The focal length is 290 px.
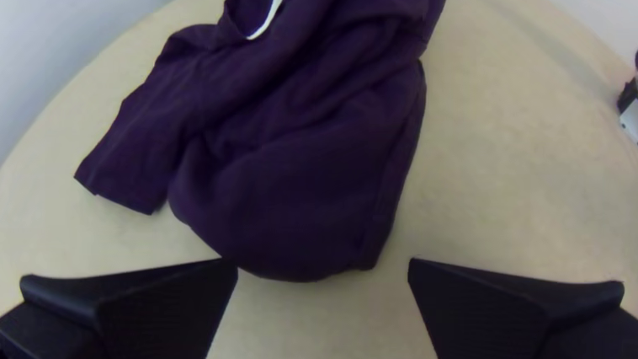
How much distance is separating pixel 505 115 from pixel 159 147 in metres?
0.294

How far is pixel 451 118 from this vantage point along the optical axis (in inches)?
8.87

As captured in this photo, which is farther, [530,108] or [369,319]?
[530,108]

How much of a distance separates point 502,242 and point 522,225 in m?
0.025

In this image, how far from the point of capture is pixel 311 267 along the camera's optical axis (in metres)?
0.159

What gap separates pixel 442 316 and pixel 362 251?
88mm

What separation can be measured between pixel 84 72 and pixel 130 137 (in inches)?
10.61

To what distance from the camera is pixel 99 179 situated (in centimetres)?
18.3

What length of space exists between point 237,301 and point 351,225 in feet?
0.283

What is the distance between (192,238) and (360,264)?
0.116 meters

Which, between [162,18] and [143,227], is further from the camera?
[162,18]

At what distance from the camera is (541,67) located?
0.263 meters

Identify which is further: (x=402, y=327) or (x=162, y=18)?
(x=162, y=18)

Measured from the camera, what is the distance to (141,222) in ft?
0.635

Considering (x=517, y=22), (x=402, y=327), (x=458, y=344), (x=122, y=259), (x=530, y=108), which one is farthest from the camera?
(x=517, y=22)

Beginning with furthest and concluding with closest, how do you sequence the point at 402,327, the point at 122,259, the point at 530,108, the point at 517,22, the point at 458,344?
the point at 517,22
the point at 530,108
the point at 122,259
the point at 402,327
the point at 458,344

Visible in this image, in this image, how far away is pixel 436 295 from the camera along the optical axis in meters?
0.084

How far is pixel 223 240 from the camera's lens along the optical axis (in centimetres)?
15.2

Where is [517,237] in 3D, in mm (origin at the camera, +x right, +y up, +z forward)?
(147, -41, 176)

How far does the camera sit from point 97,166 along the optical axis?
0.186 metres

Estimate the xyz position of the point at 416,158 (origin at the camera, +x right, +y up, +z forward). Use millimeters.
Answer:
(72, 16, 208)

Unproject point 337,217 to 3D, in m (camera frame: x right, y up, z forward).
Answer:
(0.011, -0.021, 0.165)

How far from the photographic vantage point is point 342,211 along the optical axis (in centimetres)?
16.6
